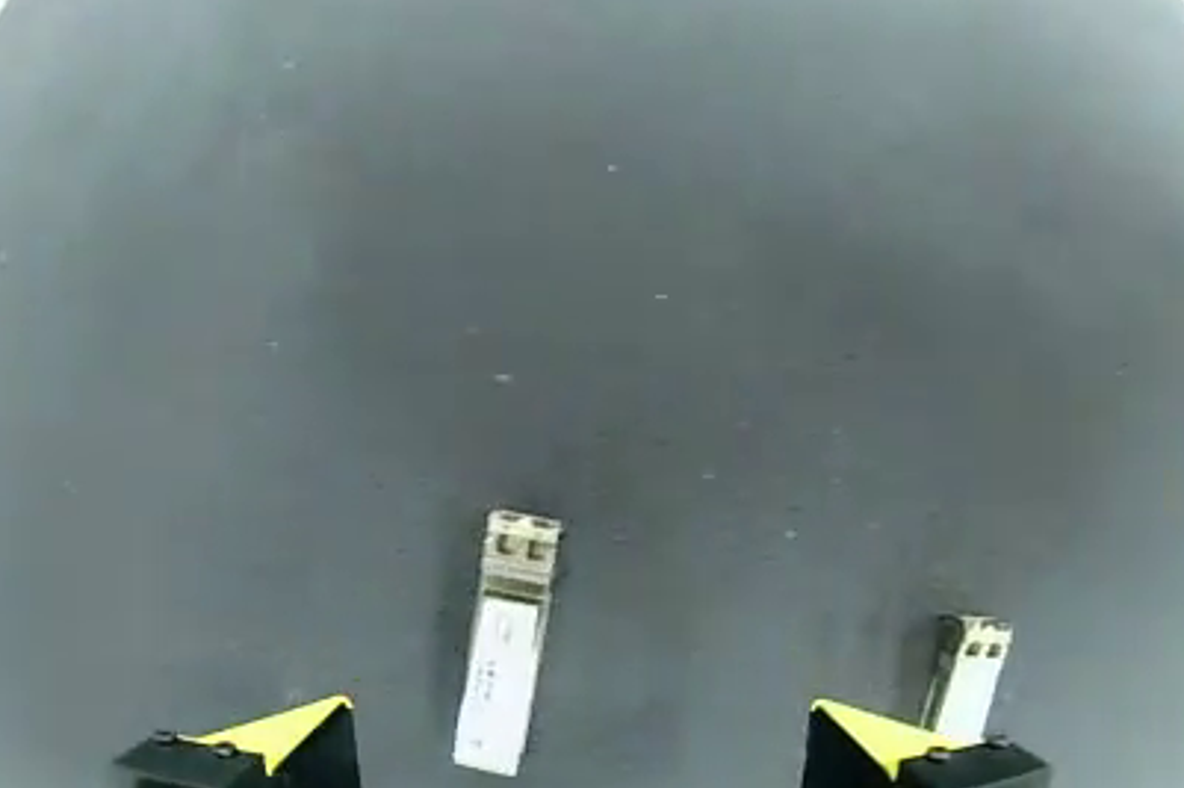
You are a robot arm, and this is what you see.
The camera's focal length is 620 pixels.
For a 0.04 m opening, is the optical module narrow enough? Return a boolean.
Answer: True
Depth of the optical module from the viewer?
Answer: Maybe 0.120 m.
